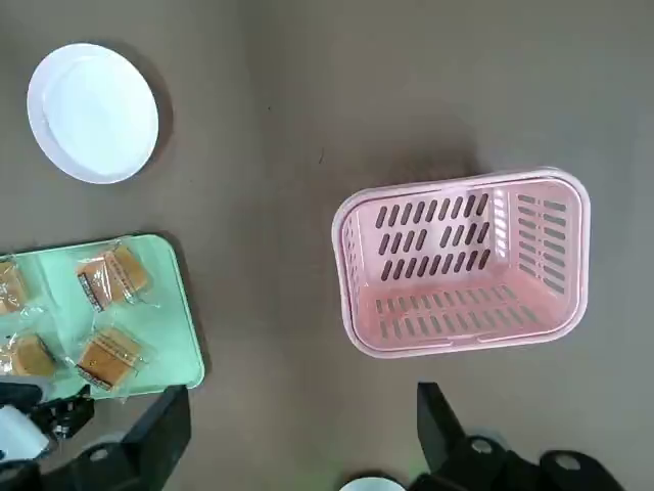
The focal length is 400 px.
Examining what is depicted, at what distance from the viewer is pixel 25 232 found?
613 millimetres

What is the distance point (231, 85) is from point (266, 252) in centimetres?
24.1

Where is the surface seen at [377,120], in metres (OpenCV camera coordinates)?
(0.068, -0.175, 0.544)

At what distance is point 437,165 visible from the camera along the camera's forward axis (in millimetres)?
556

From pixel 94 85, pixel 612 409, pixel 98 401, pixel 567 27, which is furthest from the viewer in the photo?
pixel 98 401

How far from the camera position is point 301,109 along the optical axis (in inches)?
21.48

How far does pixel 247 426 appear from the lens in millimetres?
680

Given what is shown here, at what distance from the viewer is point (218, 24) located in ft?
1.72

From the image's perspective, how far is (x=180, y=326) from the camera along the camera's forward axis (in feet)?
2.10

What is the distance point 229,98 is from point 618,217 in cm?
57.5

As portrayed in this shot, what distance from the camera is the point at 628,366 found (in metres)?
0.62

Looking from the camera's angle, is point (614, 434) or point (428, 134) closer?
point (428, 134)

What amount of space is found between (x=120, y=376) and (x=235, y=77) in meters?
0.48

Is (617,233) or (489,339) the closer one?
(489,339)

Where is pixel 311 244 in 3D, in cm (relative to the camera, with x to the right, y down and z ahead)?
(-2.6, -0.3, 59.4)

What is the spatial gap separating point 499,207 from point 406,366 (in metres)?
0.29

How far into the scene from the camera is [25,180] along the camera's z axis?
23.26 inches
